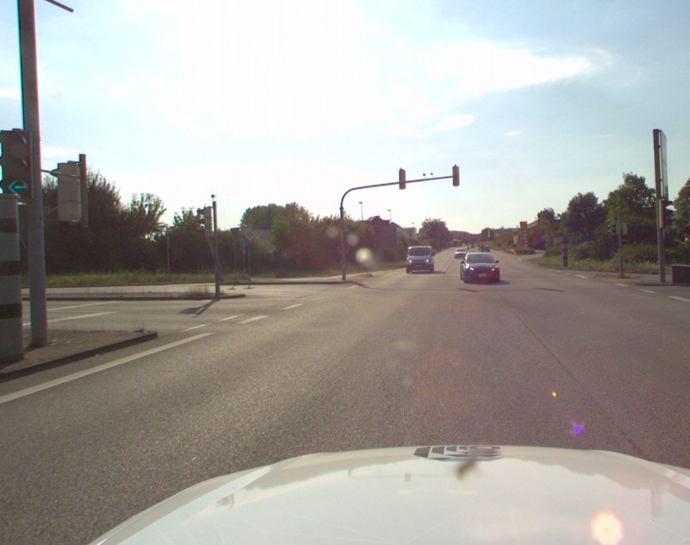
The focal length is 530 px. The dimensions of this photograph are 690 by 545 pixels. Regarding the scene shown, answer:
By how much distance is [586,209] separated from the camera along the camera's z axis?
6276cm

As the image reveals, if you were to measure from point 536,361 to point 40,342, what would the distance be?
8.26m

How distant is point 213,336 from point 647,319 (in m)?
9.05

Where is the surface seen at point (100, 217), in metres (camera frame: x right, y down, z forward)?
(-20.62, -4.89, 51.26)

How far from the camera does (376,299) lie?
707 inches

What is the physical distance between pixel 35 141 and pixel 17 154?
1.50ft

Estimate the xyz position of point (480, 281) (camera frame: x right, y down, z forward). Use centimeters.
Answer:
(675, 46, 2505)

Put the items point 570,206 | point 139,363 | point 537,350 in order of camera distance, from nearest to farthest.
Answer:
point 537,350, point 139,363, point 570,206

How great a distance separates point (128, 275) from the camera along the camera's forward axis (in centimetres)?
3871

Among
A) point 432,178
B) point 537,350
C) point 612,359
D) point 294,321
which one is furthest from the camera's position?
point 432,178

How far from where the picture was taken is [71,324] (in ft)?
47.6

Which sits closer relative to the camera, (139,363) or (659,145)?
(139,363)

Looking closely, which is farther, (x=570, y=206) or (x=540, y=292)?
(x=570, y=206)

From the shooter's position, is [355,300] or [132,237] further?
[132,237]

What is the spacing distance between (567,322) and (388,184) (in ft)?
68.8

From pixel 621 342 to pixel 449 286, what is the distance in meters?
15.2

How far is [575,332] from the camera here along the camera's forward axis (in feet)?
30.2

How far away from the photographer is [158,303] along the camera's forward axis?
798 inches

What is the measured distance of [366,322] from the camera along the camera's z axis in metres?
11.9

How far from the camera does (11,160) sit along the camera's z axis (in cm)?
978

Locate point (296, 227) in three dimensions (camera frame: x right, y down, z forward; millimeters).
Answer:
(-3851, -4097, 49601)

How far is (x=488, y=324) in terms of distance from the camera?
1081 centimetres

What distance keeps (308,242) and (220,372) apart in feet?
139
